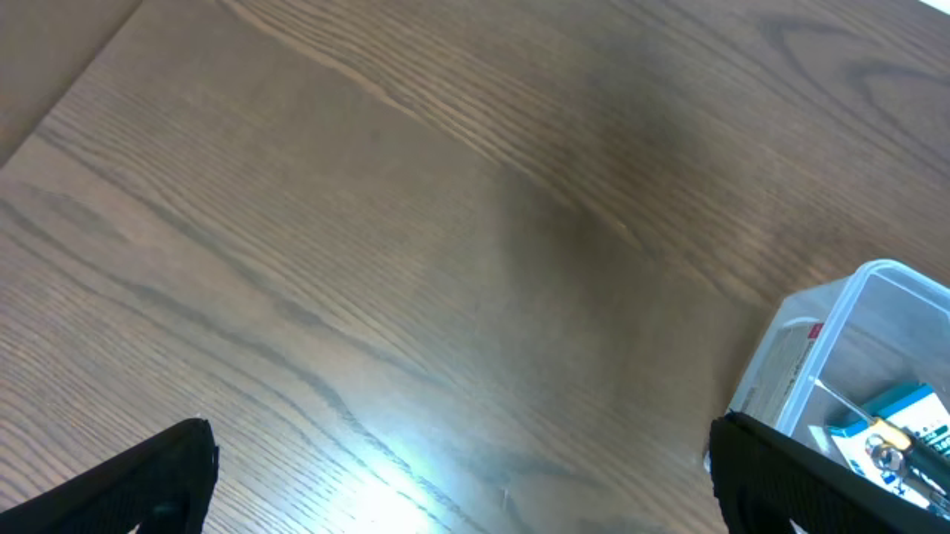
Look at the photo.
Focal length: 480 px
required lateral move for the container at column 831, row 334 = right
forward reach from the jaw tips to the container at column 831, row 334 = 18.0 cm
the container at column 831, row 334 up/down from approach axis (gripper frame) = down 9.7 cm
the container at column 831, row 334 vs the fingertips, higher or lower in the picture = higher
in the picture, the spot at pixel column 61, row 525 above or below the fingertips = below
